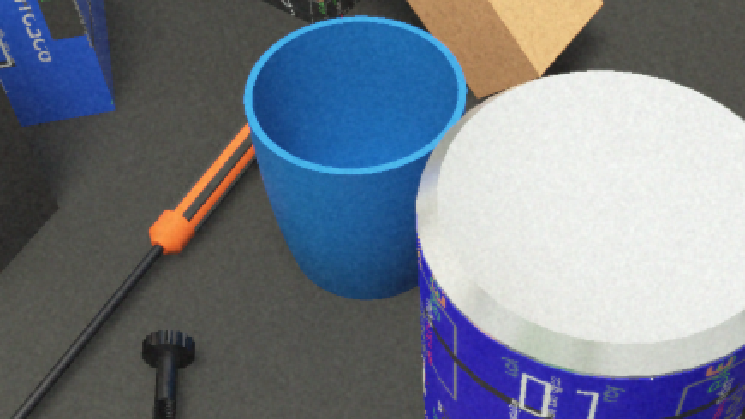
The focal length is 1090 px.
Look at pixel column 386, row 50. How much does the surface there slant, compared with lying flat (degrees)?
89

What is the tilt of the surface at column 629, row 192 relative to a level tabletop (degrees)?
0

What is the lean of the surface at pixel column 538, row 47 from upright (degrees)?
44

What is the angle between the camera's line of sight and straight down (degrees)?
40

